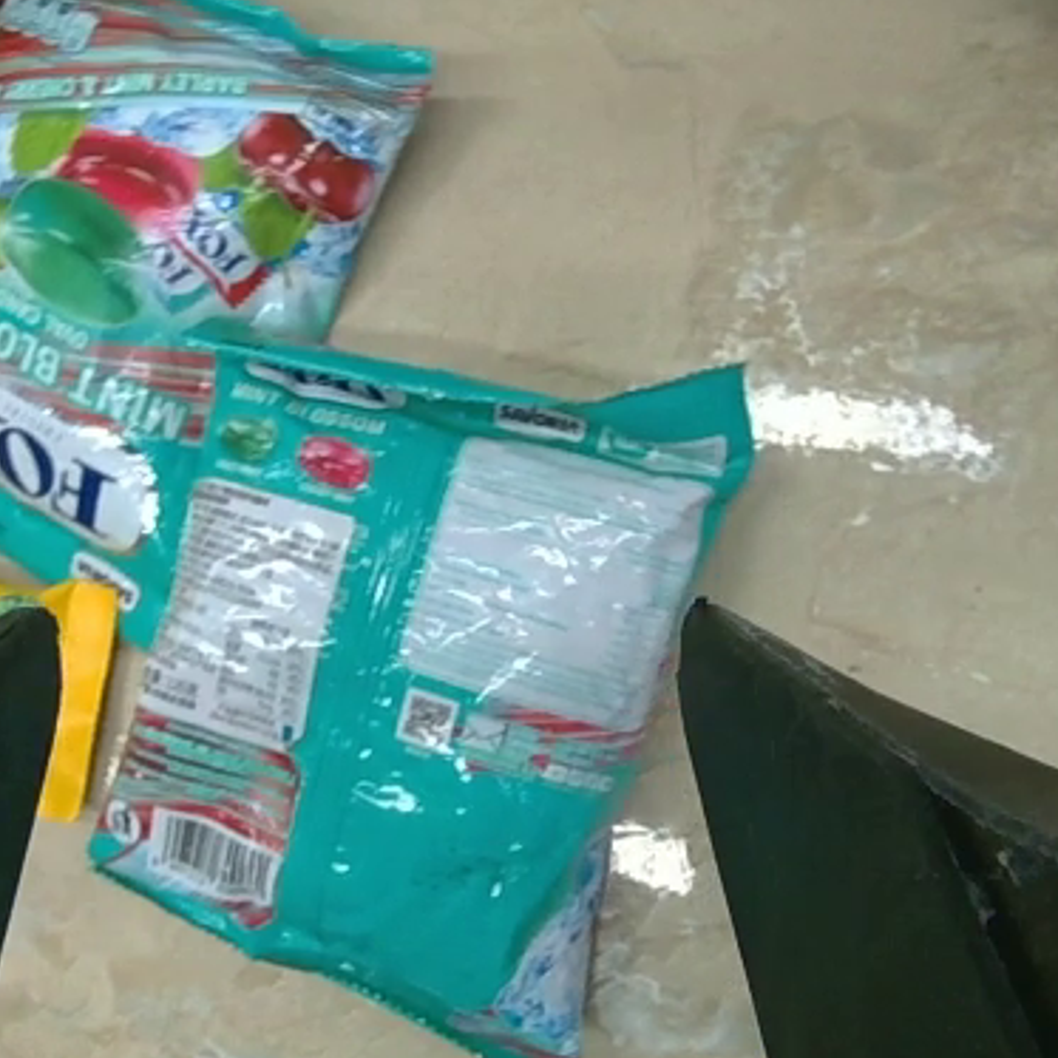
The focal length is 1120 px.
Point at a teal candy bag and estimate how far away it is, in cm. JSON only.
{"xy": [438, 574], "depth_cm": 25.1}
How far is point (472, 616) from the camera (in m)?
0.25
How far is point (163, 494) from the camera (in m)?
0.29
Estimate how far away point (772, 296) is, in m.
0.26
